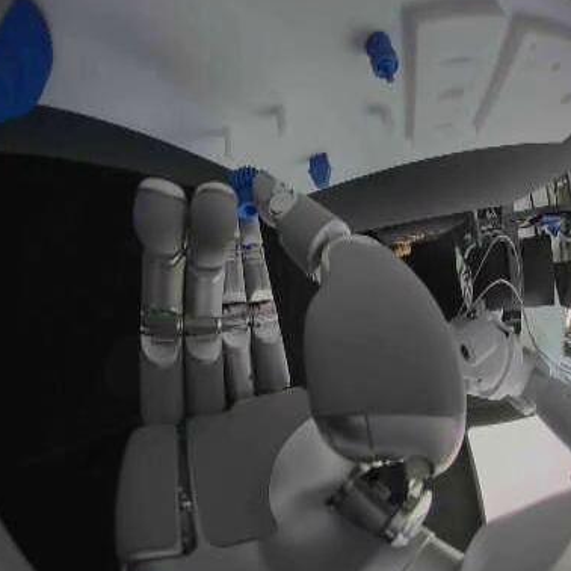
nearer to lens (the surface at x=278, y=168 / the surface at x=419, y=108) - the surface at x=419, y=108
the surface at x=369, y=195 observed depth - 30.8 cm
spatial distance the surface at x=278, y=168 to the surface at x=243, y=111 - 8.4 cm
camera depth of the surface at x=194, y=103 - 9.6 cm
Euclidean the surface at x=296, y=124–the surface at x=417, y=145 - 12.3 cm
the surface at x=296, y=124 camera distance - 13.1 cm
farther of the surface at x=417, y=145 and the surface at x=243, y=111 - the surface at x=417, y=145
